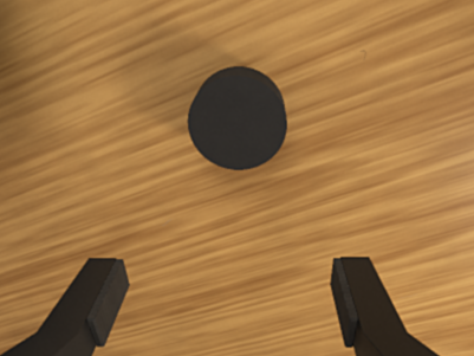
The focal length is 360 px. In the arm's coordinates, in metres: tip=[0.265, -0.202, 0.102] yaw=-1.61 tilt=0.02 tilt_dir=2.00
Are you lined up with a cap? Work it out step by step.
Cap: pixel (238, 118)
Where the gripper would land: (244, 132)
Gap right in the image ≈ -0.003 m
Gap up in the image ≈ 0.008 m
Image right, in the arm's axes = (cos(yaw), sin(yaw)) = (cos(-1.61), sin(-1.61)) = (-0.039, -0.999)
Image up, in the arm's axes = (-sin(yaw), cos(yaw)) = (0.999, -0.039)
Move = gap right × image right + gap up × image up = -0.003 × (-0.039, -0.999) + 0.008 × (0.999, -0.039) = (0.008, 0.003) m
Goal = tip + move = (0.265, -0.202) + (0.008, 0.003) = (0.273, -0.199) m
Distance to move = √(0.008² + 0.003²) = 0.009 m
Lined up (within 0.02 m)? 0.009 < 0.02, so yes
